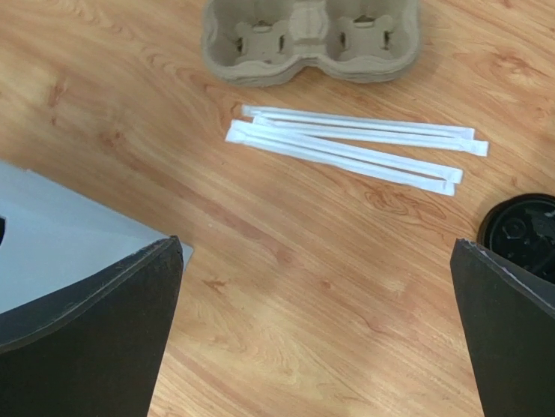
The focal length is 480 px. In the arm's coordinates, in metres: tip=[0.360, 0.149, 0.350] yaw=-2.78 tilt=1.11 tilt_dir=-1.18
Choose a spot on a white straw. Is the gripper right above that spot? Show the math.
White straw: at (455, 132)
Spot straight below the gripper: (340, 287)
Error right in the image ≈ 0.119 m
Error up in the image ≈ 0.154 m
Image right, in the arm's axes = (cos(yaw), sin(yaw)) = (cos(-2.78), sin(-2.78)) = (-0.935, -0.354)
Image up, in the arm's axes = (-sin(yaw), cos(yaw)) = (0.354, -0.935)
Move = error right * image right + error up * image up = 0.119 * (-0.935, -0.354) + 0.154 * (0.354, -0.935) = (-0.057, -0.186) m
Goal = tip + move = (0.360, 0.149) + (-0.057, -0.186) = (0.303, -0.037) m
Distance to move = sqrt((-0.057)^2 + (-0.186)^2) = 0.195 m
Lined up (within 0.02 m)? 0.195 >= 0.02, so no
